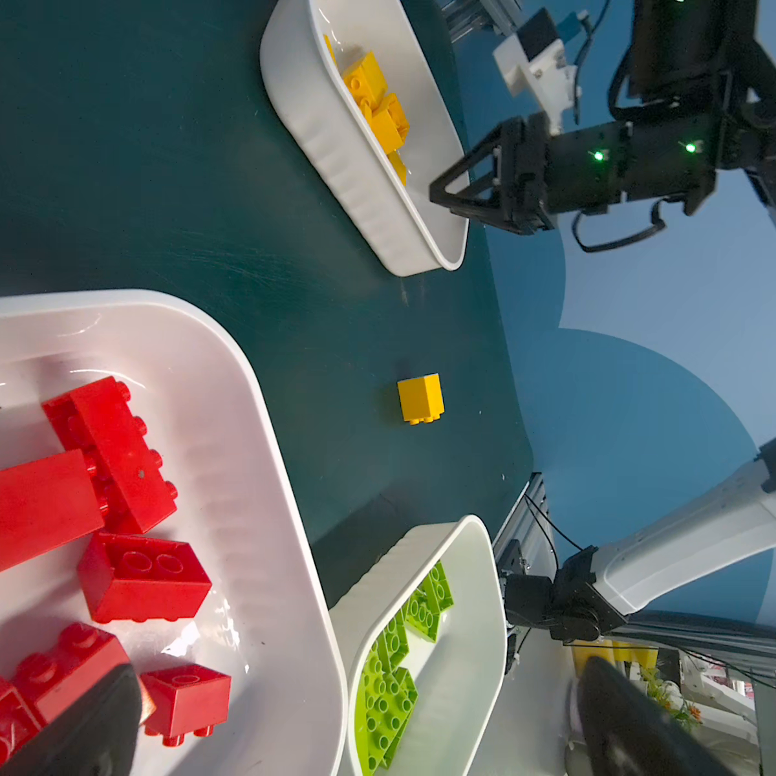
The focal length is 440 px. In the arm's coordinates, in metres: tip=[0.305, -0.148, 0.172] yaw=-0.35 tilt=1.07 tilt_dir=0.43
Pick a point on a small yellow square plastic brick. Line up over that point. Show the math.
Small yellow square plastic brick: pixel (362, 76)
Going straight down, the gripper lands at: (84, 600)
Offset right in the image ≈ 0.172 m
Offset up in the image ≈ 0.378 m
Image right, in the arm's axes = (cos(yaw), sin(yaw)) = (cos(-0.35), sin(-0.35)) = (0.939, -0.343)
Image up, in the arm's axes = (-sin(yaw), cos(yaw)) = (0.343, 0.939)
Move = offset right * image right + offset up * image up = 0.172 * (0.939, -0.343) + 0.378 * (0.343, 0.939) = (0.291, 0.296) m
Target = tip + move = (0.305, -0.148) + (0.291, 0.296) = (0.596, 0.148) m
Length of the move = sqrt(0.291^2 + 0.296^2) = 0.415 m
Lined up already (within 0.02 m)? 0.415 >= 0.02, so no
